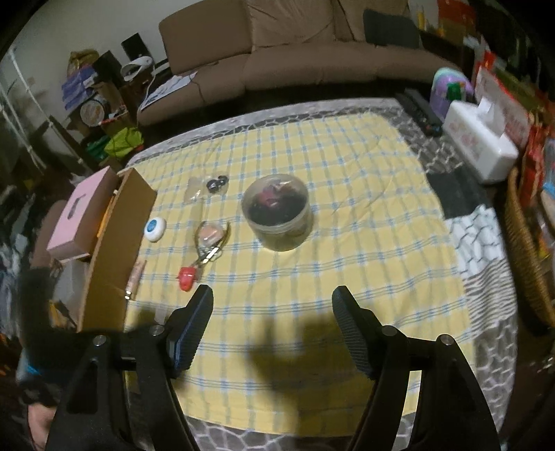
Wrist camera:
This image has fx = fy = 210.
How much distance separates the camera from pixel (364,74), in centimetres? about 70.7 cm
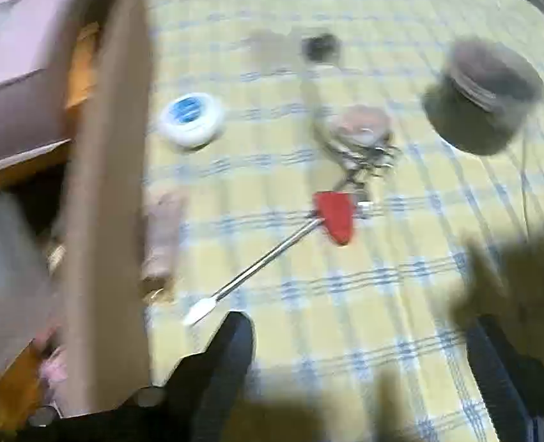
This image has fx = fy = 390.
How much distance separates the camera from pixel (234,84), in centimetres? about 31.6 cm
